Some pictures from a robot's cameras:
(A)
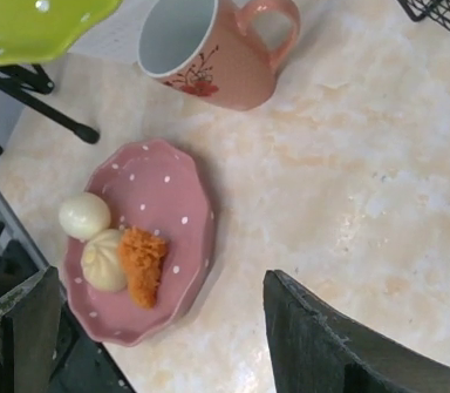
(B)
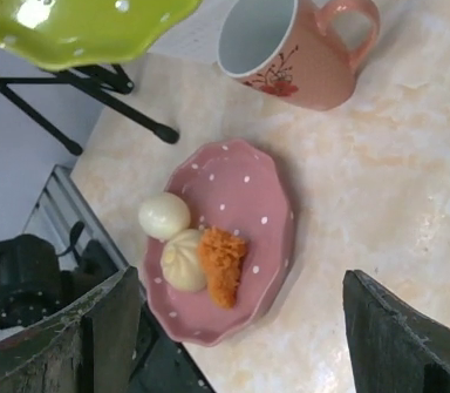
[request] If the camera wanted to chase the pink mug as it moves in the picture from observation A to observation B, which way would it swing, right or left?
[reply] right
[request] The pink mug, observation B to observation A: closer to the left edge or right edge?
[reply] left edge
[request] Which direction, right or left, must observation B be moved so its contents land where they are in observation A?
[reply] left
